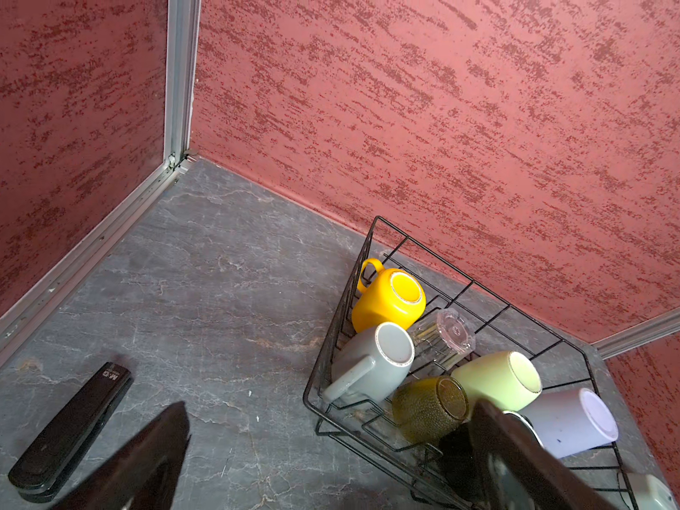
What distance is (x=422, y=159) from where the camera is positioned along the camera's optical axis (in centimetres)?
54.1

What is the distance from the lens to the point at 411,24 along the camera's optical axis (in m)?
0.409

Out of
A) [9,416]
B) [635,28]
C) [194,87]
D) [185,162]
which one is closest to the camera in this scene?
[9,416]

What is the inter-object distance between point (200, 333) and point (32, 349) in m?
0.161

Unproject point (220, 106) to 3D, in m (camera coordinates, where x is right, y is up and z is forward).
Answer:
(-0.222, 0.258, 0.520)

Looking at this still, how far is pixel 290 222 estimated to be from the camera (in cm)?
56.5

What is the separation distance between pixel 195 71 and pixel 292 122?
0.181 meters

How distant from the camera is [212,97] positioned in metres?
0.511

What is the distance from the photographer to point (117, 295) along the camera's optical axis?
0.349 metres

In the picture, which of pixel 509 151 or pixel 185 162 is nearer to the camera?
pixel 509 151

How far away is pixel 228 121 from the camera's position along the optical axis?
1.760 ft

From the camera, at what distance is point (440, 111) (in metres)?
0.481

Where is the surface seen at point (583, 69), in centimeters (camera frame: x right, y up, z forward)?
(34.8, 24.9, 42.2)

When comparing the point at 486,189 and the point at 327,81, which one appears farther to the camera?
the point at 486,189

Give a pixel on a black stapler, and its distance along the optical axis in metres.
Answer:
(69, 432), 0.234 metres

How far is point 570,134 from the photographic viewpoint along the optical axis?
48.2 cm

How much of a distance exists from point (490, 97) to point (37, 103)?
575 mm

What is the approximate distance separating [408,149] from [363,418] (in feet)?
1.400
